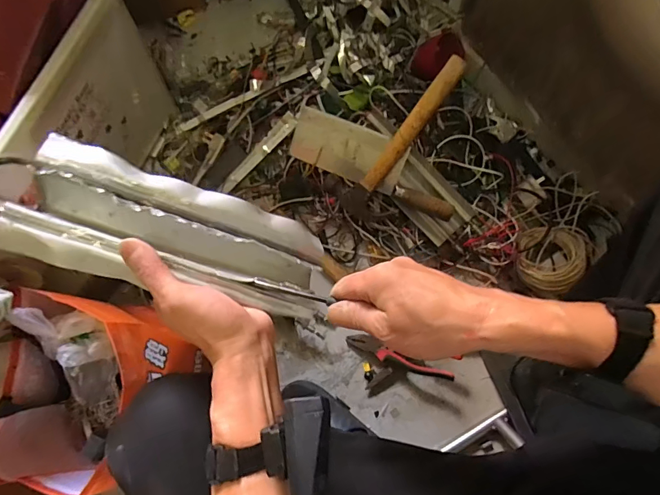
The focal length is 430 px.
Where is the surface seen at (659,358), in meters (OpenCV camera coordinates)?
(0.211, 0.071, 0.269)

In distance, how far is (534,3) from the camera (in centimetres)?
65.7

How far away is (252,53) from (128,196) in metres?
0.662

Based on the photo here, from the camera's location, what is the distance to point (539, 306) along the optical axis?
11.57 inches

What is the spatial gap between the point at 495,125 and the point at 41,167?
76.0 cm

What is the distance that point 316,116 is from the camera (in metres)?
0.827

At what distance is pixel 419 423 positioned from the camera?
0.727 m

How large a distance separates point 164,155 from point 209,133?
10.6 cm

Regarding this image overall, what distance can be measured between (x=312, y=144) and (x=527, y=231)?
430 mm

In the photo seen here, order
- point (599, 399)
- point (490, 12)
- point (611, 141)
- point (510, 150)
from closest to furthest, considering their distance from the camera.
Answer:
1. point (599, 399)
2. point (611, 141)
3. point (490, 12)
4. point (510, 150)

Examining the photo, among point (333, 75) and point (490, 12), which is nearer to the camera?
point (490, 12)

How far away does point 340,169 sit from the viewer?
0.813 metres

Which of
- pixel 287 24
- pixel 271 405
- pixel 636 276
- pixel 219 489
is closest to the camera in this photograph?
pixel 219 489

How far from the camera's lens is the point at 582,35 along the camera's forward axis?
0.596 meters

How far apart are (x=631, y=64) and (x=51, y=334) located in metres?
0.835

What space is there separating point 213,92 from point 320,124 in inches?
9.71

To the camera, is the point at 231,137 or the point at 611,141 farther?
the point at 231,137

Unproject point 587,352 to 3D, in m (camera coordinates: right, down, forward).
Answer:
(0.169, 0.069, 0.277)

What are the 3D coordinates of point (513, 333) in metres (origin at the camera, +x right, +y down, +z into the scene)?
(0.124, 0.058, 0.286)

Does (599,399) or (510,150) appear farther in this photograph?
(510,150)

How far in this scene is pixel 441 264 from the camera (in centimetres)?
77.1

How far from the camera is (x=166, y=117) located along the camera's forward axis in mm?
870

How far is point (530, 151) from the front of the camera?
2.770 ft
